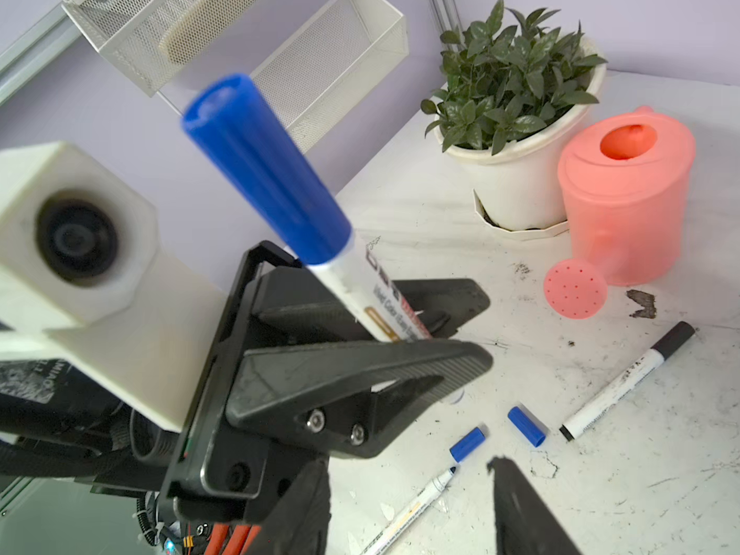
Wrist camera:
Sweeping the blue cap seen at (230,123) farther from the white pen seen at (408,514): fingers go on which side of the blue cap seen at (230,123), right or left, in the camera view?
right
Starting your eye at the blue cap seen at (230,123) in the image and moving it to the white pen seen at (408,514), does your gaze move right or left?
right
